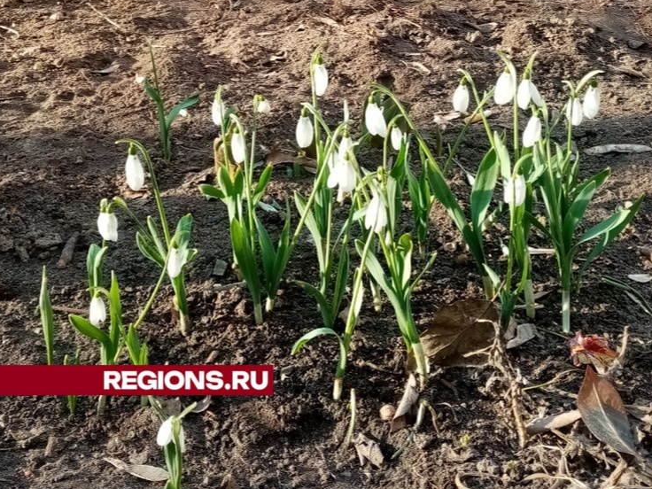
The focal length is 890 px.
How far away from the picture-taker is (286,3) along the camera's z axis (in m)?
4.72

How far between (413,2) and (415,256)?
229cm

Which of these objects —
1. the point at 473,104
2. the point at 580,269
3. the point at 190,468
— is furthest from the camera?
the point at 473,104

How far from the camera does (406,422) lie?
7.72 feet

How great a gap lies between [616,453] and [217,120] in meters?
1.40

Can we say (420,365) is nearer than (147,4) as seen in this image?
Yes

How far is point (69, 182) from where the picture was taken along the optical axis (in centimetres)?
327

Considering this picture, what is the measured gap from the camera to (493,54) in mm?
4320

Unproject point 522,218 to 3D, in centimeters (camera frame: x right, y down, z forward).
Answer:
(53, -7, 244)

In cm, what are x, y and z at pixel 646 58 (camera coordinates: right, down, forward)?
(156, -91, 441)

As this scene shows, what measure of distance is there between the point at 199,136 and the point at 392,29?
126cm

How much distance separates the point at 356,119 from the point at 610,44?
5.09 ft

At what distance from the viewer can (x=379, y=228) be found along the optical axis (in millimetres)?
2125

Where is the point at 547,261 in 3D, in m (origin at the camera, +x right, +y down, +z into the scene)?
(0.73, 0.06, 2.97)

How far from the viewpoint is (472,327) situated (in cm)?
250

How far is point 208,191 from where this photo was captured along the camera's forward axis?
8.49 feet

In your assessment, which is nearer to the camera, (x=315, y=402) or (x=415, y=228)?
(x=315, y=402)

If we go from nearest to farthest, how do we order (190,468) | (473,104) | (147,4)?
1. (190,468)
2. (473,104)
3. (147,4)

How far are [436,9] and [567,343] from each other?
251 cm

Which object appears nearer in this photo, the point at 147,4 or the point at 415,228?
the point at 415,228

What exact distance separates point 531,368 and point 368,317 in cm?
50

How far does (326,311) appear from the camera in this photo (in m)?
2.46

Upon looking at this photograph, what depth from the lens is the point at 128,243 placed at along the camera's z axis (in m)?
2.98
